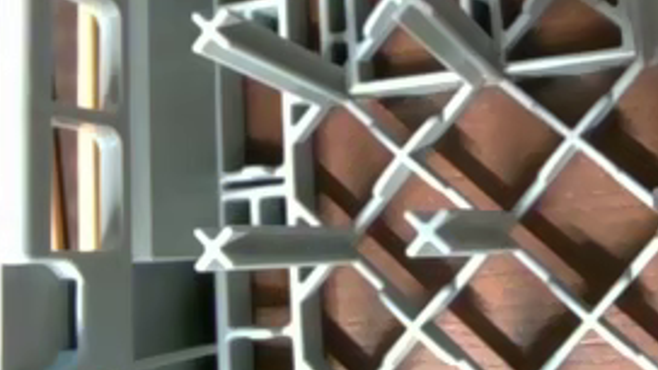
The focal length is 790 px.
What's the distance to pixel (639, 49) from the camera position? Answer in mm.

218 mm

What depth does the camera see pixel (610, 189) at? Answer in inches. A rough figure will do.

9 in

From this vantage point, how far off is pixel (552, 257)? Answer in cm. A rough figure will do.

24 cm

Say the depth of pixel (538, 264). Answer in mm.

235 mm

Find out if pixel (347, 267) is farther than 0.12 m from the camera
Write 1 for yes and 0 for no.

1

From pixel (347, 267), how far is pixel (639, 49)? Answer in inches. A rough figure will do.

5 in

